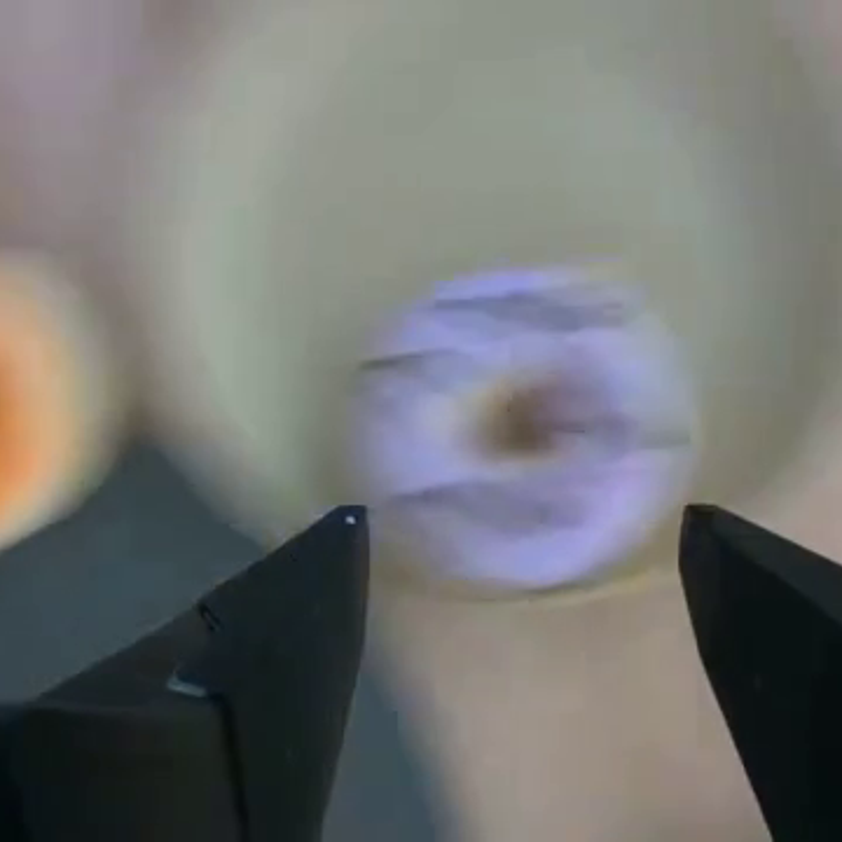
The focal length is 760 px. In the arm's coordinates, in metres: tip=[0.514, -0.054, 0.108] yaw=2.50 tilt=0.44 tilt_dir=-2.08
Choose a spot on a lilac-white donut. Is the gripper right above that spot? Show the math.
Lilac-white donut: at (520, 433)
Where the gripper would land: (531, 514)
Error right in the picture ≈ -0.003 m
Error up in the picture ≈ 0.020 m
Picture right, in the arm's axes = (cos(yaw), sin(yaw)) = (cos(2.50), sin(2.50)) = (-0.801, 0.598)
Picture up, in the arm's axes = (-sin(yaw), cos(yaw)) = (-0.598, -0.801)
Move = error right × picture right + error up × picture up = -0.003 × (-0.801, 0.598) + 0.020 × (-0.598, -0.801) = (-0.010, -0.018) m
Goal = tip + move = (0.514, -0.054) + (-0.010, -0.018) = (0.504, -0.072) m
Distance to move = √((-0.010)² + (-0.018)²) = 0.021 m
Lined up (within 0.02 m)? 0.021 ≥ 0.02, so no
